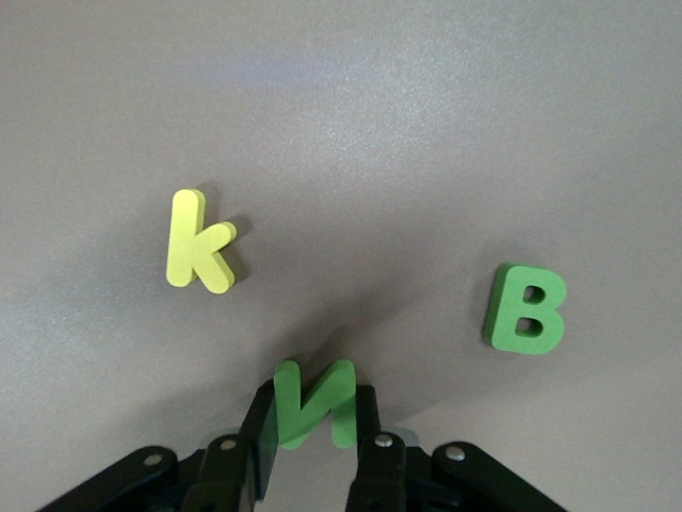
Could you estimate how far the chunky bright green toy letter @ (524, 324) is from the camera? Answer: Close to 14.8 centimeters.
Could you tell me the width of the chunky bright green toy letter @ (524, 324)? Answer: My estimate is 2.4 centimeters.
